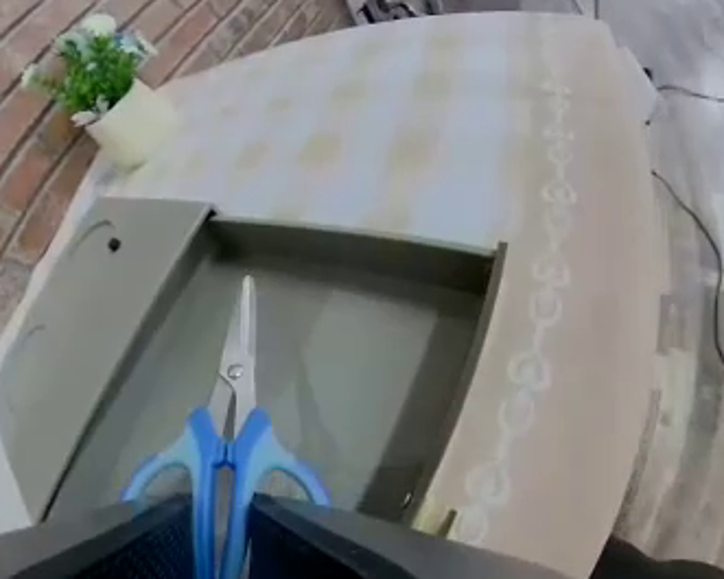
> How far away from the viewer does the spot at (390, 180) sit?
224 millimeters
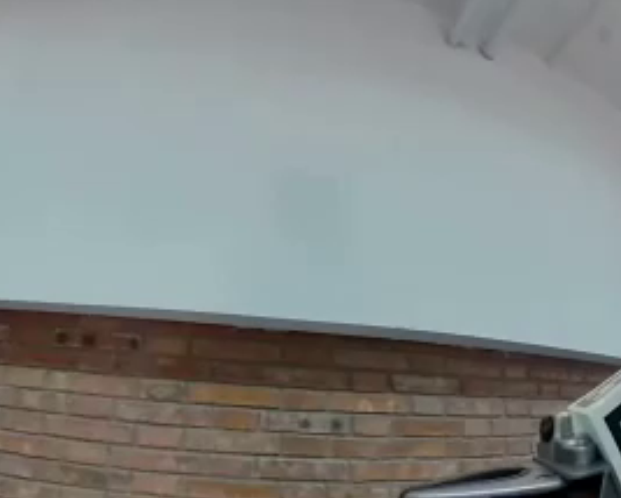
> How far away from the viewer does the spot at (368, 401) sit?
930 millimeters
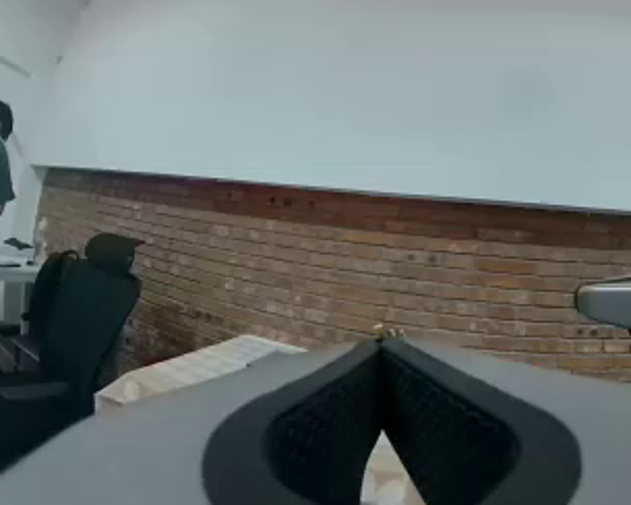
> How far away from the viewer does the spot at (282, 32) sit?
1334 millimeters
